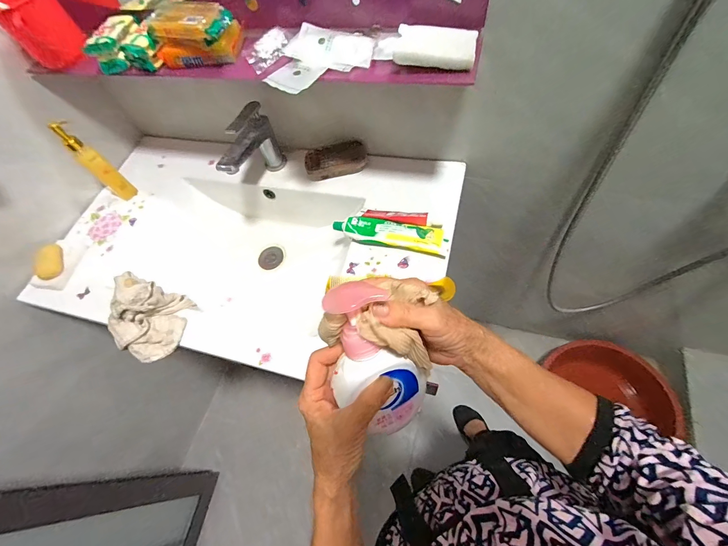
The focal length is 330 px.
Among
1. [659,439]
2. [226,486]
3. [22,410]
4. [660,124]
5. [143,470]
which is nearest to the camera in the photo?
[659,439]

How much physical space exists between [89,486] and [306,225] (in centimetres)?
94.0

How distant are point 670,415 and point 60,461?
1725 millimetres

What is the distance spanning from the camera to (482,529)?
298 millimetres

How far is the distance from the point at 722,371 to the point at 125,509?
1848 millimetres

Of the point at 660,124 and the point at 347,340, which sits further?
the point at 660,124

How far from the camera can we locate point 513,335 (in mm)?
1260

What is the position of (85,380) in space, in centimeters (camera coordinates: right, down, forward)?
(-79.3, 30.6, 93.2)

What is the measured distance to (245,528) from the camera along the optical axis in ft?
3.69

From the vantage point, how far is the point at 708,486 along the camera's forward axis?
222 mm

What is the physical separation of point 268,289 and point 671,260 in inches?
38.75

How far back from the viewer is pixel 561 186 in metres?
0.64

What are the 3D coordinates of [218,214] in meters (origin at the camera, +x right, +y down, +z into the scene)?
(-0.347, -0.141, 0.784)

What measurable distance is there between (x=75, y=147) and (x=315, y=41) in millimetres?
517

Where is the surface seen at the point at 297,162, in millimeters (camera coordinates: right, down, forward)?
(-142, -235, 696)

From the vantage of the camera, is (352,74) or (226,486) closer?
(352,74)

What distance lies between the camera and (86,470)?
0.90 m

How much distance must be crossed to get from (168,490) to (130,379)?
1.294 feet

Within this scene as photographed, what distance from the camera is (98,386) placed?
3.156ft

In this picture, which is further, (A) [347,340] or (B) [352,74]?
(B) [352,74]

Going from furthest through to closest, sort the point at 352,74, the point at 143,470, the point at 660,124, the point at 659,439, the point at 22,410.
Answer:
the point at 143,470 > the point at 22,410 > the point at 660,124 > the point at 352,74 > the point at 659,439

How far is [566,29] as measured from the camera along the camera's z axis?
1.475 feet

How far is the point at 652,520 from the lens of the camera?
0.777ft
